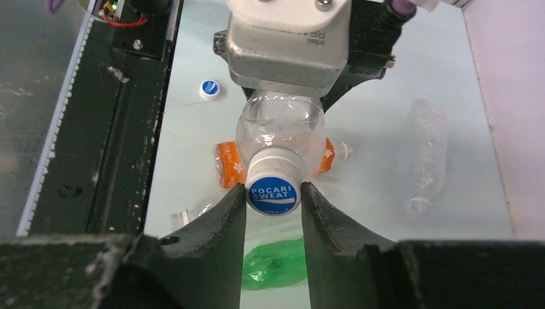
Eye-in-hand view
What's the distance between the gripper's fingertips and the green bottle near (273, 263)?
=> 249 mm
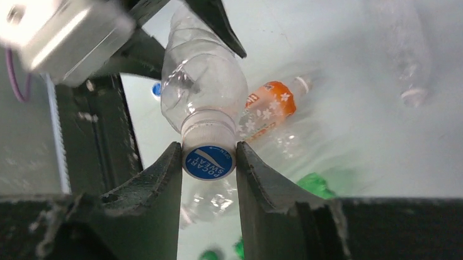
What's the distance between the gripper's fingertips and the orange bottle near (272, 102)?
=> 262 mm
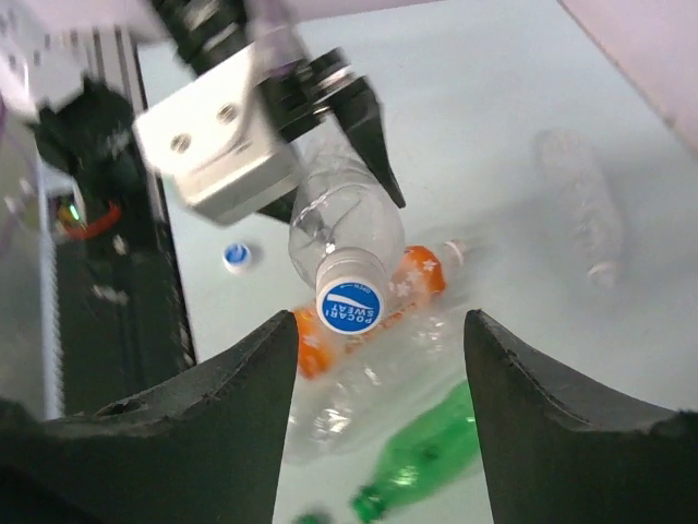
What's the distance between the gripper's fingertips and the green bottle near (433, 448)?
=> 292 mm
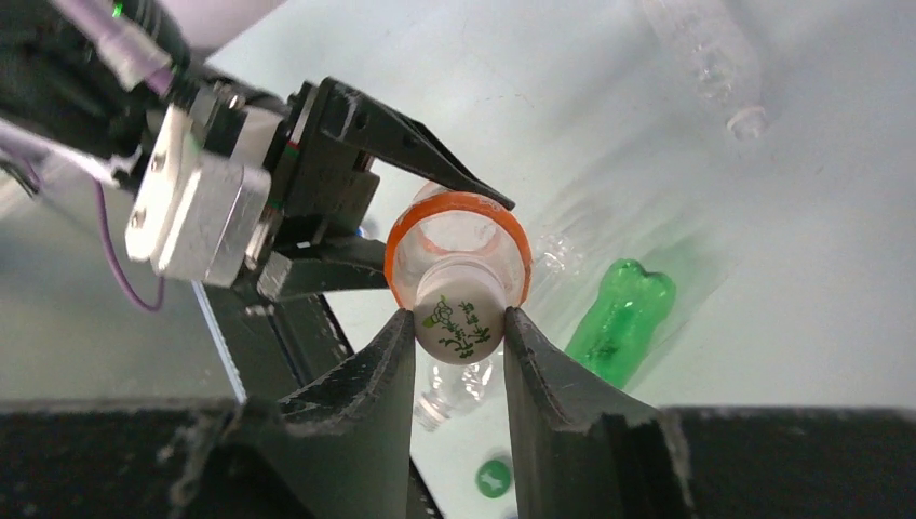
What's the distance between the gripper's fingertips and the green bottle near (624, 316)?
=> 269 mm
